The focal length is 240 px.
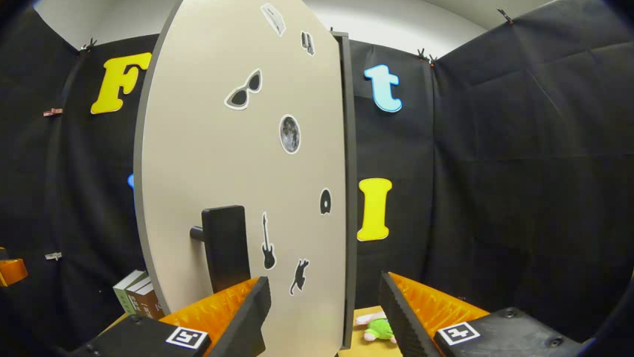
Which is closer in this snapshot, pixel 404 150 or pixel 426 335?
pixel 426 335

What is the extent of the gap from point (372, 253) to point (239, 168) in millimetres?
942

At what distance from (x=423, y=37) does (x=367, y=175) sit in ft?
3.418

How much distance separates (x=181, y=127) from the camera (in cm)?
15.1

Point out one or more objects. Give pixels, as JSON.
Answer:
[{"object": "dark block handle", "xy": [225, 248]}]

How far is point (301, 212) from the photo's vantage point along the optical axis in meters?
0.300

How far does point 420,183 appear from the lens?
3.495ft

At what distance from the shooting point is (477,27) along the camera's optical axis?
1.287m

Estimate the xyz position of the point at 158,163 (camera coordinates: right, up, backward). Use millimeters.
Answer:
(-106, 10, -135)

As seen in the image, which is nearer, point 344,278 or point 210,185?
point 210,185

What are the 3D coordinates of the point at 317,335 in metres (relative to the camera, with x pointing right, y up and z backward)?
(0.000, -0.308, -0.331)

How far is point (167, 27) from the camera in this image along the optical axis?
124 mm

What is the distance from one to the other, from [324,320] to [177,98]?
1.387 ft

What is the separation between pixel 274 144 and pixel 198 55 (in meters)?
0.133

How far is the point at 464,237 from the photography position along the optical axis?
90.0 cm

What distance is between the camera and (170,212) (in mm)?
142

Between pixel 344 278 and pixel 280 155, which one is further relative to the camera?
pixel 344 278

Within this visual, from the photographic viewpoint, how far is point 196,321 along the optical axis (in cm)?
8.2
